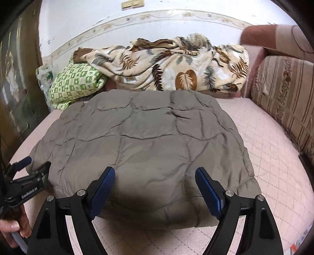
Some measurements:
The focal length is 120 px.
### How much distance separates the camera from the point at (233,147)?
15.7 centimeters

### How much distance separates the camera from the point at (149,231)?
14.6 centimeters

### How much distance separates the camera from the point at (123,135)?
18.0 centimeters

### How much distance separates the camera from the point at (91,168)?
14.7 centimeters

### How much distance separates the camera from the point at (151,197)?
12.5 centimeters

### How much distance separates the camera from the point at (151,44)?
55.8 centimeters

